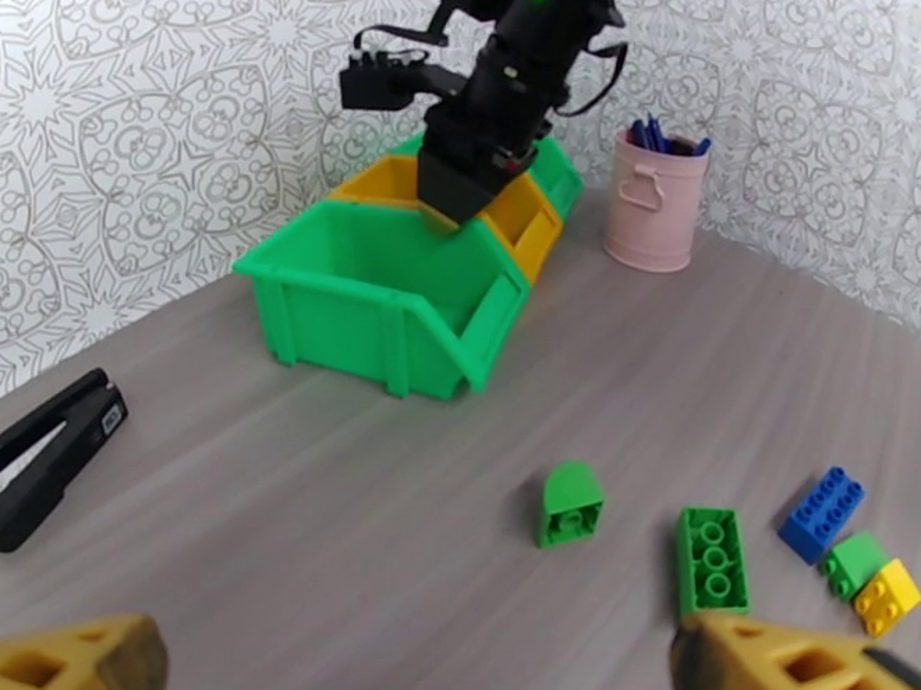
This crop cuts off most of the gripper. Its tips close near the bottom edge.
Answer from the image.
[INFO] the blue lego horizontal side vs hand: Right.
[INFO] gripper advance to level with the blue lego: 131 mm.
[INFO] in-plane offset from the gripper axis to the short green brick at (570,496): Right 82 mm and down 101 mm.
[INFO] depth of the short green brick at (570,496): 284 mm.
